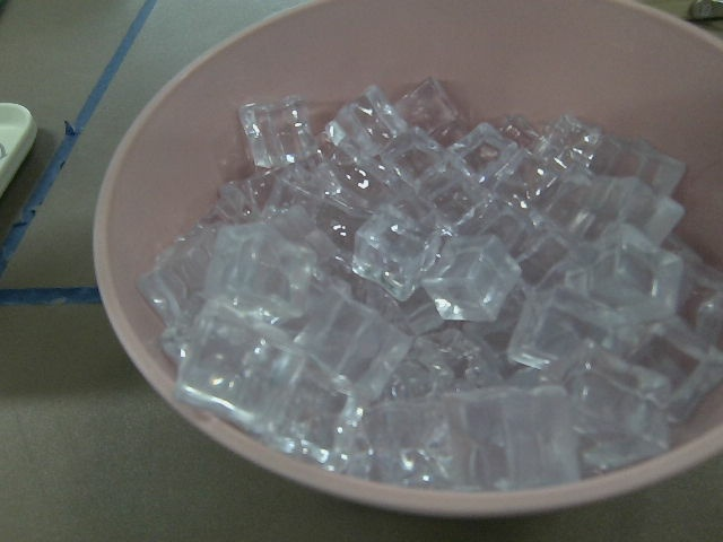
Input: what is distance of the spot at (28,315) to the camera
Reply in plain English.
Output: In this image, the depth of the spot at (28,315) is roughly 10.0 inches.
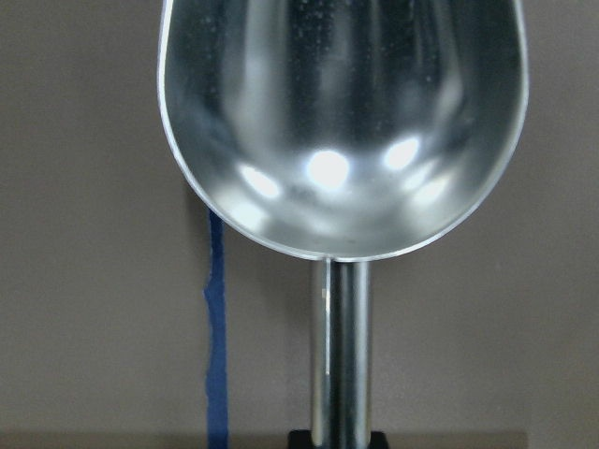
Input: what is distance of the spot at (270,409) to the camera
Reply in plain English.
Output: In this image, the depth of the spot at (270,409) is roughly 7.8 inches.
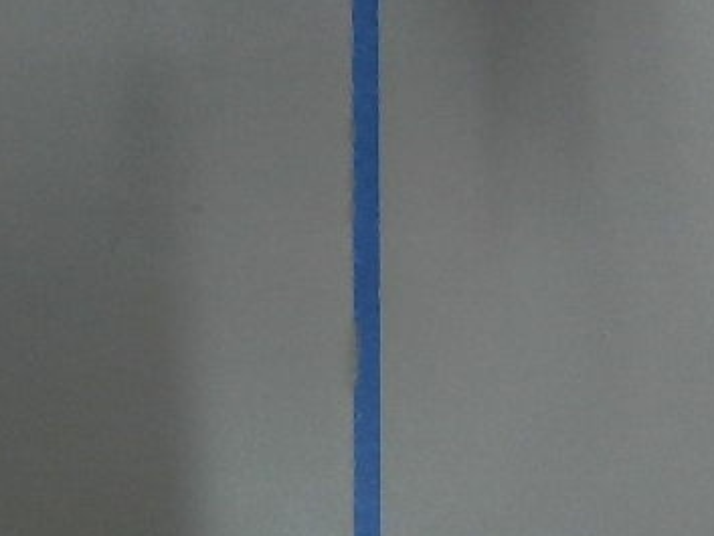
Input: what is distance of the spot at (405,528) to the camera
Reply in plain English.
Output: In this image, the depth of the spot at (405,528) is roughly 13.8 inches.
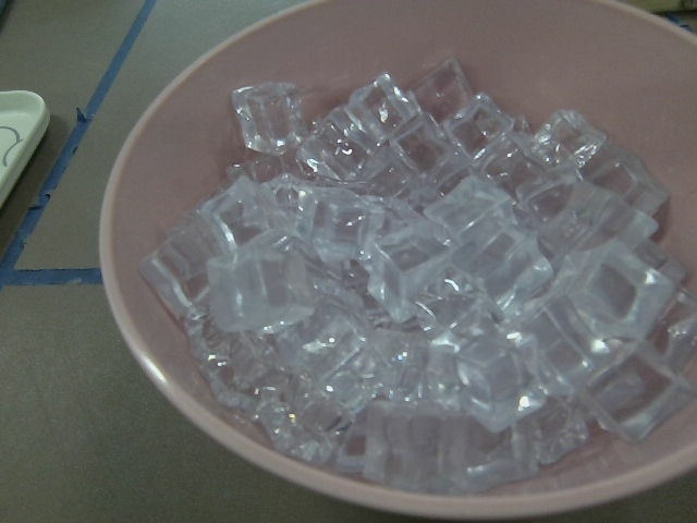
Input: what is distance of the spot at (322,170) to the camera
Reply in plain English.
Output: In this image, the depth of the spot at (322,170) is roughly 8.4 inches.
